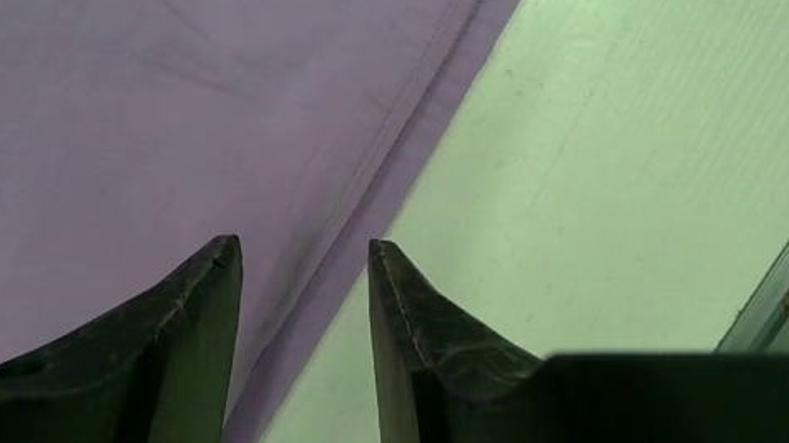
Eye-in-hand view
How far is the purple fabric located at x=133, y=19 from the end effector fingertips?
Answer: 101 mm
